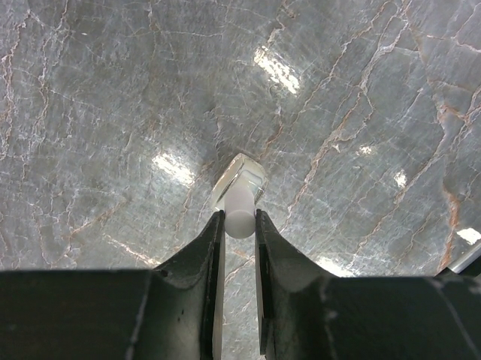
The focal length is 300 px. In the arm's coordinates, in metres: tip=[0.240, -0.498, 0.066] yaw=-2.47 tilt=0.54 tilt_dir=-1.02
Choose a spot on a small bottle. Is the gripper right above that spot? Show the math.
Small bottle: at (242, 178)
Going straight down, the gripper lands at: (241, 217)
Offset right in the picture ≈ 0.003 m
Offset up in the picture ≈ 0.005 m
Picture right, in the arm's axes = (cos(yaw), sin(yaw)) = (cos(-2.47), sin(-2.47)) = (-0.783, -0.622)
Picture up, in the arm's axes = (-sin(yaw), cos(yaw)) = (0.622, -0.783)
Move = offset right · picture right + offset up · picture up = 0.003 · (-0.783, -0.622) + 0.005 · (0.622, -0.783) = (0.001, -0.006) m
Goal = tip + move = (0.240, -0.498) + (0.001, -0.006) = (0.241, -0.504) m
Length of the move = √(0.001² + (-0.006)²) = 0.006 m
Lined up (within 0.02 m)? 0.006 < 0.02, so yes
